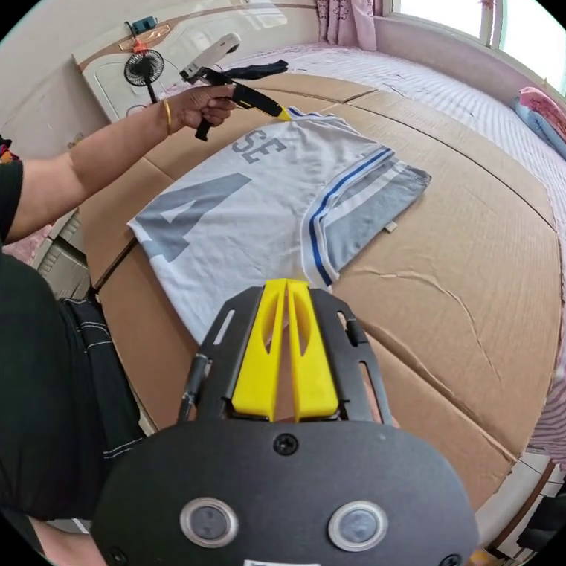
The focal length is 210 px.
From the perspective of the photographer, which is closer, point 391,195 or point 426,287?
point 426,287

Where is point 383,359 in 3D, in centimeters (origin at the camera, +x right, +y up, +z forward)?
(16.1, -12.3, 29.9)

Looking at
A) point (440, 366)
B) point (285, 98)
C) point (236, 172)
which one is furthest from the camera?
point (285, 98)

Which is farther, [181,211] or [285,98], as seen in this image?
[285,98]

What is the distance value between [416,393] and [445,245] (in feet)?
1.011

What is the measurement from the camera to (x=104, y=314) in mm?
437

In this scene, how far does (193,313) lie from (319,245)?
0.262 metres

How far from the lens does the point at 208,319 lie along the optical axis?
1.182ft

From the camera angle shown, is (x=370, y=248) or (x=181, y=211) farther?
(x=181, y=211)

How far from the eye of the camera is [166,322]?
38.8 centimetres

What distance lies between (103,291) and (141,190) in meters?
0.372

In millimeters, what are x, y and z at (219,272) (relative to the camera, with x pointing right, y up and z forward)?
(-123, 21, 396)

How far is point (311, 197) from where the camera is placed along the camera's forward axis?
16.56 inches

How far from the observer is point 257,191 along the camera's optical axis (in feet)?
1.534

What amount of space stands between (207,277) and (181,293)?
0.065 meters

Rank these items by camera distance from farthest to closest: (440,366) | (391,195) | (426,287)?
(391,195), (426,287), (440,366)

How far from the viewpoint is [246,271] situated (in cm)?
38.5

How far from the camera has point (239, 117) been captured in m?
0.728

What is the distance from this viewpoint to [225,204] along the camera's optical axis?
1.531 ft

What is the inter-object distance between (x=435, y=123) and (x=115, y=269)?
1.321m

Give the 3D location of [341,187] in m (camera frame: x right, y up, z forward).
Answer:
(0.128, 0.207, 0.417)

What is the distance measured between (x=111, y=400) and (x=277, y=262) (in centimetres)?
48.6

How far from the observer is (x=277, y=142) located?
54.7 centimetres
